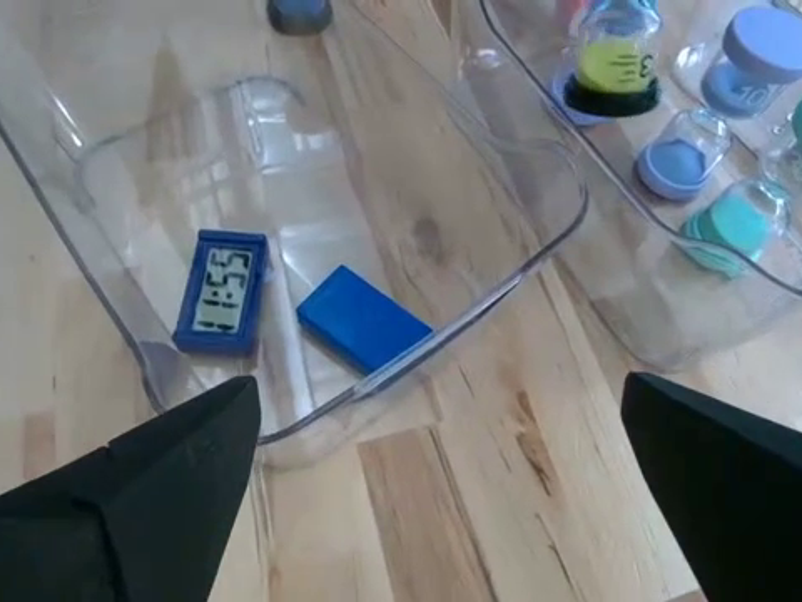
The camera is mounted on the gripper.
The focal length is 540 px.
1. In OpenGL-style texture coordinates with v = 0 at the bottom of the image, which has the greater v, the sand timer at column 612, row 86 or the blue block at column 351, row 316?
The sand timer
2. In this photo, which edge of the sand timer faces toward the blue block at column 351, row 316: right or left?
Left
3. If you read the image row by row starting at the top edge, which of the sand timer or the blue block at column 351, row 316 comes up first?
The sand timer
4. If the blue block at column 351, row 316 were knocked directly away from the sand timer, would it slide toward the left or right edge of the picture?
Left
